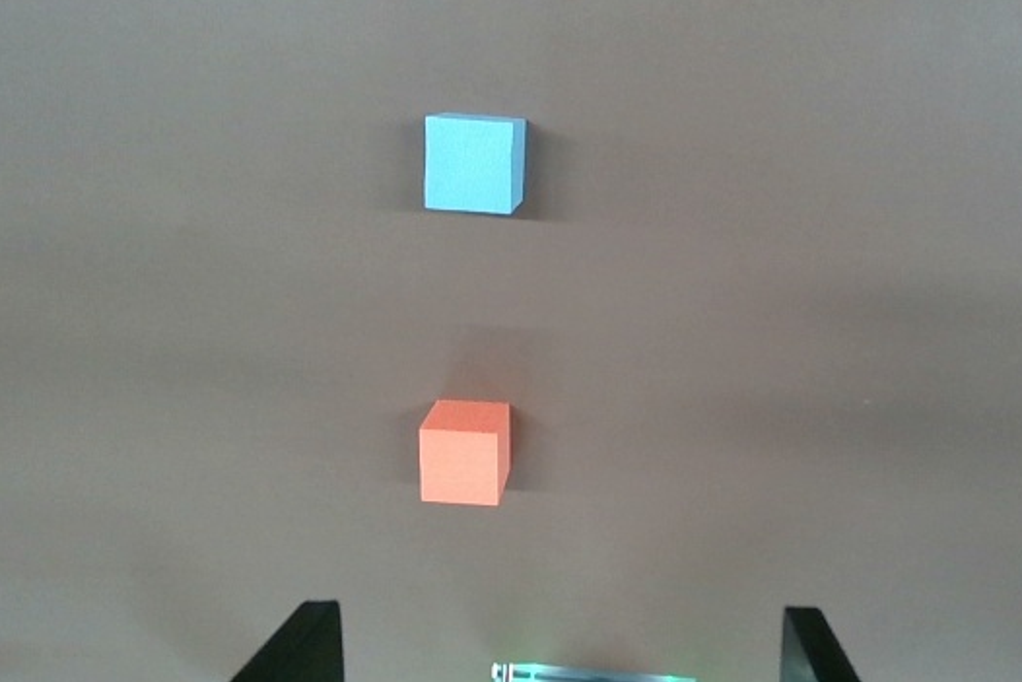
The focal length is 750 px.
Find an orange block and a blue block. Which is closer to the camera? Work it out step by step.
Orange block: at (465, 451), depth: about 57.5 cm
Blue block: at (473, 164), depth: about 50.0 cm
Depths: 50.0 < 57.5
Closer to the camera: blue block
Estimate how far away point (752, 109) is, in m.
0.55
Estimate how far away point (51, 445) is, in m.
0.64
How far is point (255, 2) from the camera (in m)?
0.52
